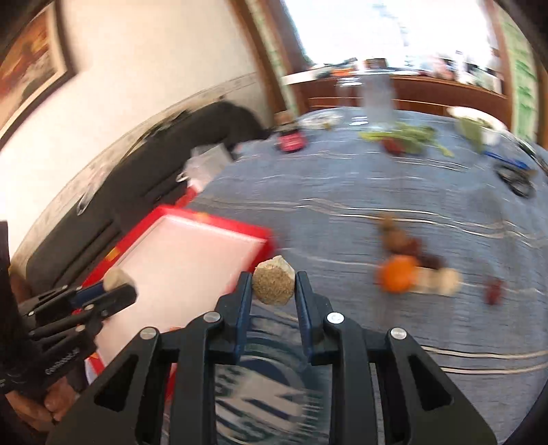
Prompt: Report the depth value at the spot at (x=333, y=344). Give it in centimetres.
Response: Looks like 6.4cm.

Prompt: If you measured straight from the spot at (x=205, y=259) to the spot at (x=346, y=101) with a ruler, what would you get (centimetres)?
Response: roughly 103.4cm

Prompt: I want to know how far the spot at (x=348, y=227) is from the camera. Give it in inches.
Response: Close to 9.1in.

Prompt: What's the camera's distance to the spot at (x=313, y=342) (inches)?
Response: It's 2.6in away.

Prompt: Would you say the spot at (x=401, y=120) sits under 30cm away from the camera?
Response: No.

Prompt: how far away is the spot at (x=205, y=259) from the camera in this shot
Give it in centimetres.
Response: About 25.9cm.

